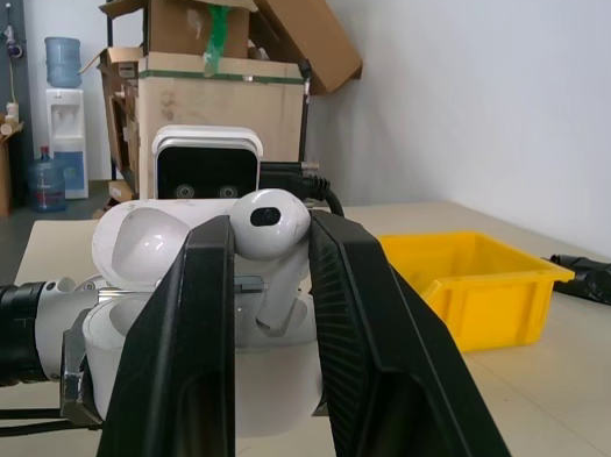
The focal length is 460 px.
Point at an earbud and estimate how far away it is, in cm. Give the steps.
Location: (269, 233)
Edge pixels: (264, 190), (278, 257)
Size in the image = √((278 − 264)² + (257 − 190)²) = 68 px
True size ≈ 1.5 cm
Distance = focal length × true size ÷ size in the image = 460 × 1.5 ÷ 68 = 10.1 cm
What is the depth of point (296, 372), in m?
0.103
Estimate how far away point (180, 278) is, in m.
0.070
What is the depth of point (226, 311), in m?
0.064
